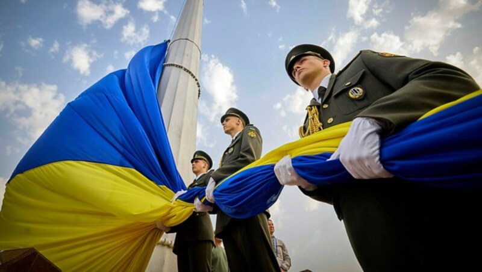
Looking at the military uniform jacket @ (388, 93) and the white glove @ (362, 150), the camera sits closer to the white glove.
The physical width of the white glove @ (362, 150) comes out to 13.0 cm.
